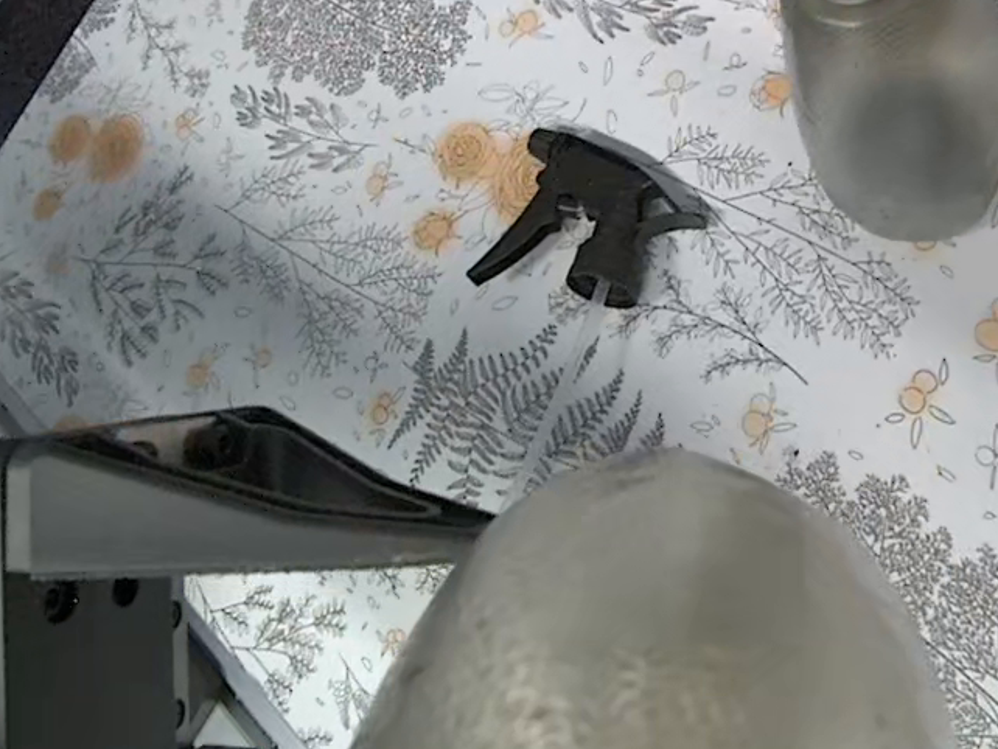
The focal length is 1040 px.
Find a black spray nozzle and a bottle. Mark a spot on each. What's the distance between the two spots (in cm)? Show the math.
Black spray nozzle: pixel (594, 181), depth ≈ 45.4 cm
Bottle: pixel (905, 70), depth ≈ 30.6 cm
Gap in the image plane ≈ 9.6 cm
Depth gap = 45.4 - 30.6 = 14.8 cm
Distance = √(gap in the image plane² + depth gap²) = √(9.6² + 14.8²) = 17.6 cm
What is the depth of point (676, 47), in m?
0.475
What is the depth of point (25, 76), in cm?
70.3
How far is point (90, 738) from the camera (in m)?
0.192
